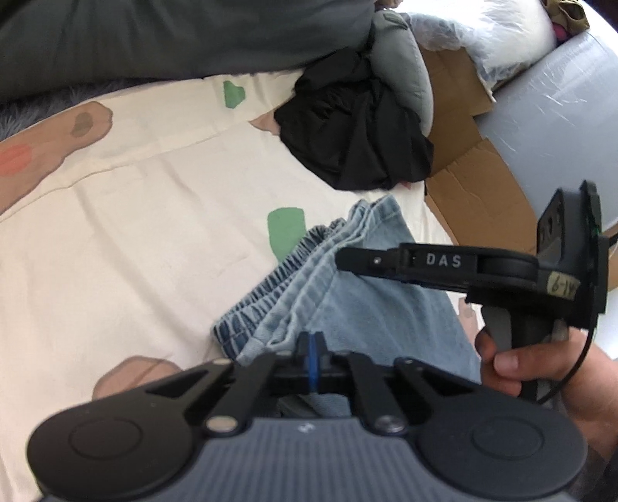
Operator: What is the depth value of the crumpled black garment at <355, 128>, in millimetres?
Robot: 352
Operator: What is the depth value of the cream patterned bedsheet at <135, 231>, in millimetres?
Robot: 182
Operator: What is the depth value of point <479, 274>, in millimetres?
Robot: 125
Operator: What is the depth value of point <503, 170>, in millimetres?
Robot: 528
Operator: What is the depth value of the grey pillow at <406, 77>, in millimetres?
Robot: 364
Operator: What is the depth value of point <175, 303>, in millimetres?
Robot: 180
